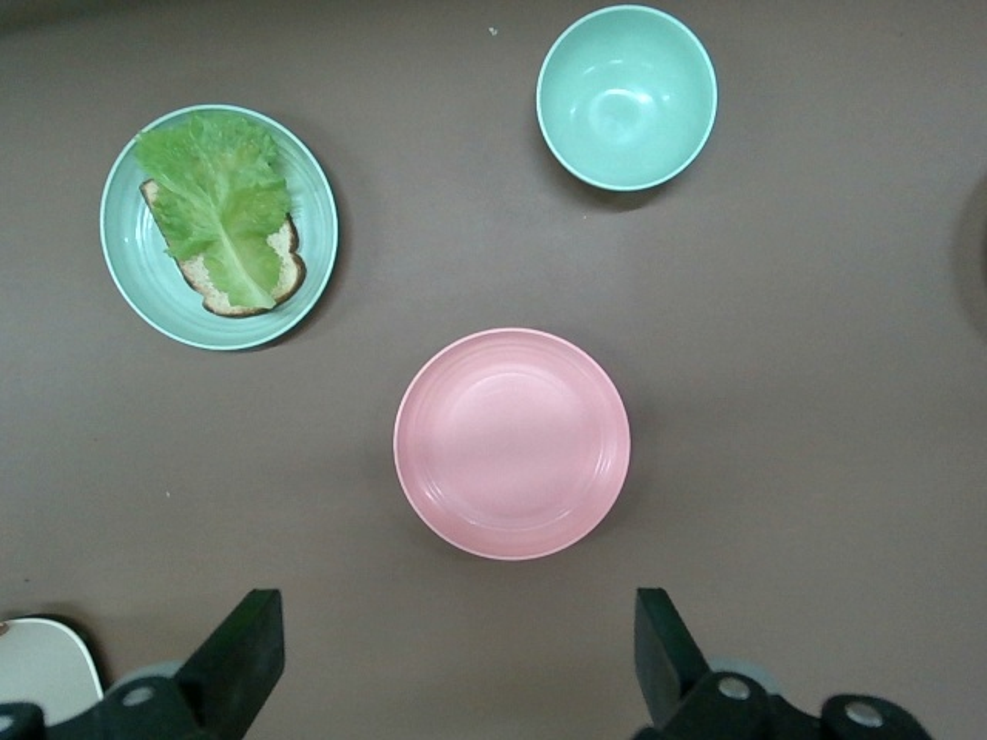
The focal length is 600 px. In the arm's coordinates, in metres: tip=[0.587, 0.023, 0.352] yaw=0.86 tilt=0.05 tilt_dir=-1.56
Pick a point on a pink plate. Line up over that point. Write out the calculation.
Pink plate: at (512, 430)
Going straight down, the gripper lands at: (502, 398)
Gap right in the image ≈ 0.009 m
Gap up in the image ≈ -0.028 m
Image right, in the arm's axes = (cos(yaw), sin(yaw)) = (cos(0.86), sin(0.86)) = (0.652, 0.758)
Image up, in the arm's axes = (-sin(yaw), cos(yaw)) = (-0.758, 0.652)
Move = gap right × image right + gap up × image up = 0.009 × (0.652, 0.758) + (-0.028) × (-0.758, 0.652) = (0.027, -0.011) m
New position = tip + move = (0.587, 0.023) + (0.027, -0.011) = (0.614, 0.012) m
Distance to move = √(0.027² + (-0.011)²) = 0.029 m
Lined up already (within 0.02 m)? 0.029 ≥ 0.02, so no
